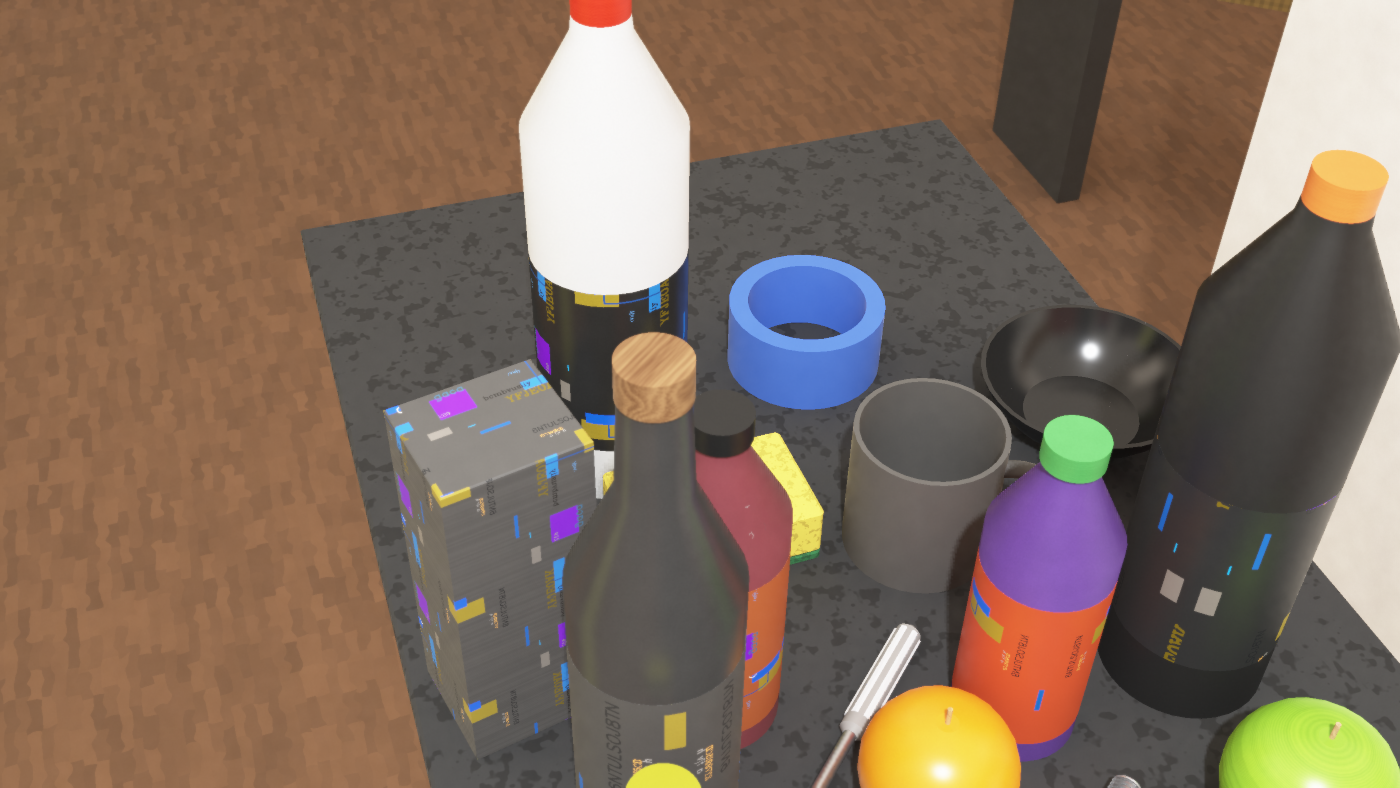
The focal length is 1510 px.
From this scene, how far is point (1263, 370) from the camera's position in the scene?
64.2cm

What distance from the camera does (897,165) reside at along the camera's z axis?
46.32 inches

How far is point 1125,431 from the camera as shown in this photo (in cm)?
94.9

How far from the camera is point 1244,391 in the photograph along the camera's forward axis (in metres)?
0.653

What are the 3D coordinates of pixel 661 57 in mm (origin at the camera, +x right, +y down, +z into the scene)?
(-78, -681, 3068)

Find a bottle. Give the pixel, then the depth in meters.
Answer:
(1043, 588), 0.684 meters

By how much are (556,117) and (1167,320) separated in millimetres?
1900

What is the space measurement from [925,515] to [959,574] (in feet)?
0.191

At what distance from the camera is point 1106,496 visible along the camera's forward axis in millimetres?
680

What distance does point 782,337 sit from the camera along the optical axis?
3.096ft

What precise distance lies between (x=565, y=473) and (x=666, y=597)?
111mm

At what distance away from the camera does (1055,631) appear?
27.61 inches

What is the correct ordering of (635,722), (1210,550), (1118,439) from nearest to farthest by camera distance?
(635,722) < (1210,550) < (1118,439)

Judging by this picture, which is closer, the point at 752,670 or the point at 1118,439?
the point at 752,670

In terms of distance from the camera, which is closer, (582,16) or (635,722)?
(635,722)

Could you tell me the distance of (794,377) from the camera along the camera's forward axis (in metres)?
0.949

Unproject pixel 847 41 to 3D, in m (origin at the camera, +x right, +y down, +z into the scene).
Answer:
(0.304, -0.728, 3.127)

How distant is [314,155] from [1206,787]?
2329mm
